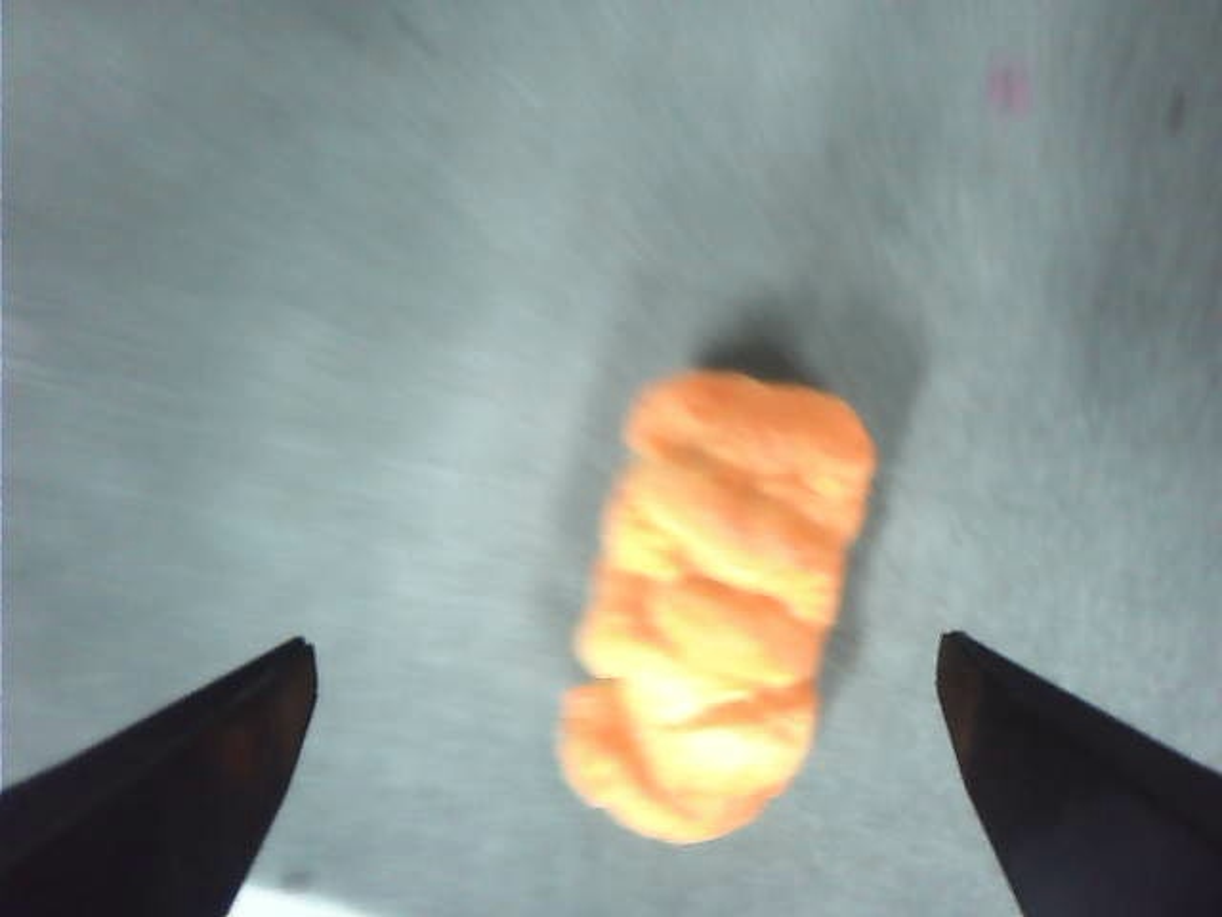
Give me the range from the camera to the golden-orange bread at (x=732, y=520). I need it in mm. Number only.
187

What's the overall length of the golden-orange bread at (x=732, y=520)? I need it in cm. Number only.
10.7

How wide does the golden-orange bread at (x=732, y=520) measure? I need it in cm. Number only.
5.6

